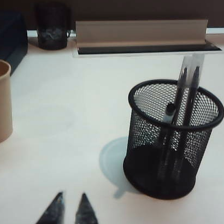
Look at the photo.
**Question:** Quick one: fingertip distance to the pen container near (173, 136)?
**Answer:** It's 14.7 centimetres.

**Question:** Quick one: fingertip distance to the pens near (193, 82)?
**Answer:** It's 21.2 centimetres.

